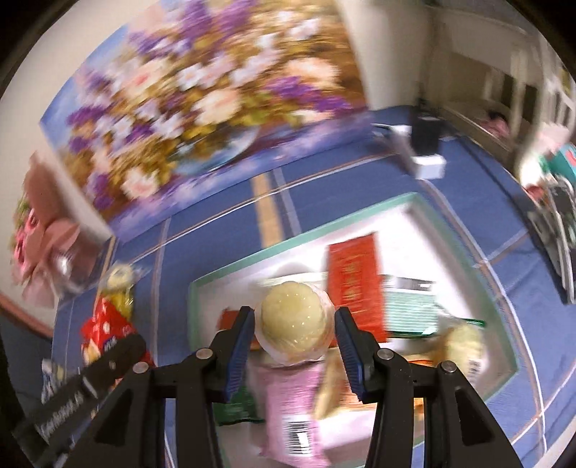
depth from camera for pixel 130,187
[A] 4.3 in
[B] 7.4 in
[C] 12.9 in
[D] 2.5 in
C

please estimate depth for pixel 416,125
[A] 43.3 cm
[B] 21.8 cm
B

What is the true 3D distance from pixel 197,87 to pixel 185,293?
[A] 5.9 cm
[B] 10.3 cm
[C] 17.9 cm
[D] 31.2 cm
D

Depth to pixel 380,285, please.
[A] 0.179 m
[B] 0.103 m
A

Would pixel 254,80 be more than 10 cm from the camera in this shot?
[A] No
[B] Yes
B

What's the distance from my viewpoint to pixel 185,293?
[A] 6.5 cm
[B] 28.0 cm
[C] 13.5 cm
B

